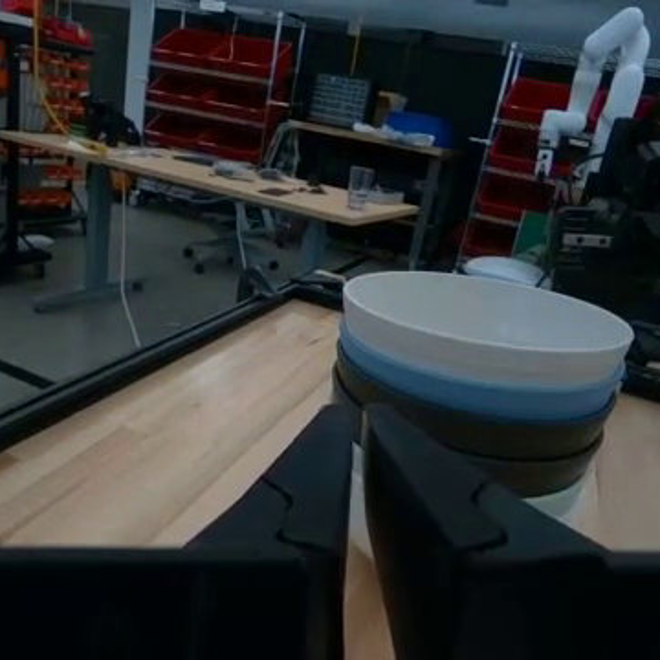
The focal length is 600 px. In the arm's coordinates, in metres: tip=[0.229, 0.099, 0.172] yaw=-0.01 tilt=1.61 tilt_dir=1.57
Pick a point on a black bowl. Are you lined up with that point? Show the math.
Black bowl: pixel (483, 437)
Spot straight below the gripper: below the picture
Gap right in the picture ≈ 0.077 m
Gap up in the picture ≈ 0.142 m
Picture right, in the arm's axes = (cos(yaw), sin(yaw)) = (cos(-0.01), sin(-0.01)) = (1.000, -0.010)
Picture up, in the arm's axes = (-sin(yaw), cos(yaw)) = (0.010, 1.000)
Move = gap right × picture right + gap up × picture up = 0.077 × (1.000, -0.010) + 0.142 × (0.010, 1.000) = (0.078, 0.141) m
Target = tip + move = (0.229, 0.099) + (0.078, 0.141) = (0.307, 0.240) m
Distance to move = √(0.078² + 0.141²) = 0.161 m
Lined up (within 0.02 m)? 0.161 ≥ 0.02, so no
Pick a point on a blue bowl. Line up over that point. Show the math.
Blue bowl: pixel (499, 400)
Spot straight below the gripper: below the picture
Gap right in the picture ≈ 0.080 m
Gap up in the picture ≈ 0.143 m
Picture right, in the arm's axes = (cos(yaw), sin(yaw)) = (cos(-0.01), sin(-0.01)) = (1.000, -0.010)
Picture up, in the arm's axes = (-sin(yaw), cos(yaw)) = (0.010, 1.000)
Move = gap right × picture right + gap up × picture up = 0.080 × (1.000, -0.010) + 0.143 × (0.010, 1.000) = (0.081, 0.142) m
Target = tip + move = (0.229, 0.099) + (0.081, 0.142) = (0.310, 0.241) m
Distance to move = √(0.081² + 0.142²) = 0.163 m
Lined up before the move (within 0.02 m)? 0.163 ≥ 0.02, so no
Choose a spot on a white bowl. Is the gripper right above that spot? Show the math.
White bowl: pixel (499, 323)
Spot straight below the gripper: below the picture
Gap right in the picture ≈ 0.106 m
Gap up in the picture ≈ 0.237 m
Picture right, in the arm's axes = (cos(yaw), sin(yaw)) = (cos(-0.01), sin(-0.01)) = (1.000, -0.010)
Picture up, in the arm's axes = (-sin(yaw), cos(yaw)) = (0.010, 1.000)
Move = gap right × picture right + gap up × picture up = 0.106 × (1.000, -0.010) + 0.237 × (0.010, 1.000) = (0.108, 0.236) m
Target = tip + move = (0.229, 0.099) + (0.108, 0.236) = (0.337, 0.335) m
Distance to move = √(0.108² + 0.236²) = 0.260 m
Lined up (within 0.02 m)? 0.260 ≥ 0.02, so no
